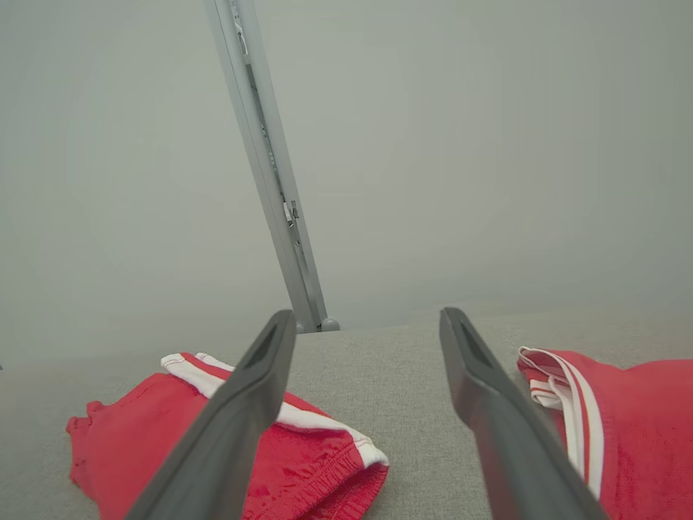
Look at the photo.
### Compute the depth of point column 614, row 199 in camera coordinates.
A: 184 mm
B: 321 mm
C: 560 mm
C

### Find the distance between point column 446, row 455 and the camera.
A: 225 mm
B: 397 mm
A

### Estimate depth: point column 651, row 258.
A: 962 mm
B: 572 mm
B

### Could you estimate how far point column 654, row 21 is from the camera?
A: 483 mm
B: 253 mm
A

